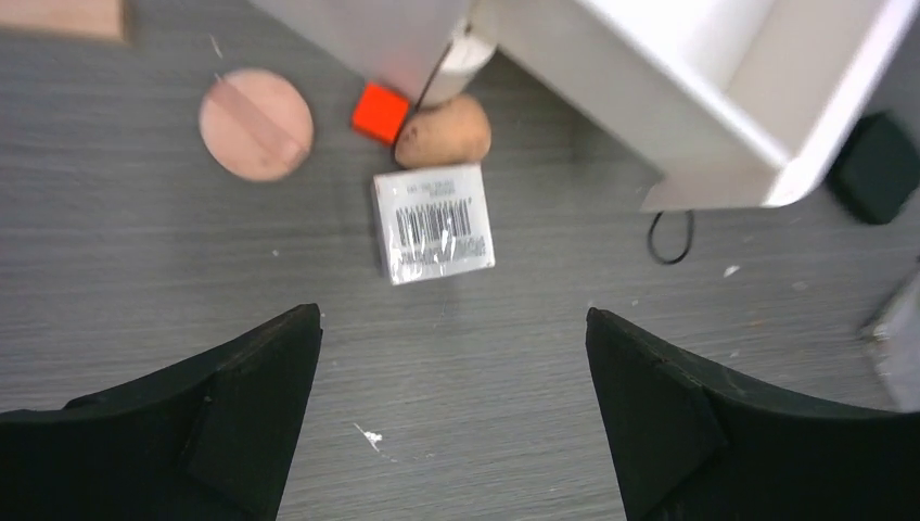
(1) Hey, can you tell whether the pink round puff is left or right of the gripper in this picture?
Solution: Left.
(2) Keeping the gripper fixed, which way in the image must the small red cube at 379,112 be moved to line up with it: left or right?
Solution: Right.
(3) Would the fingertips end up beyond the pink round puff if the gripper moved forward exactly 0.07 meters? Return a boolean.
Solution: False
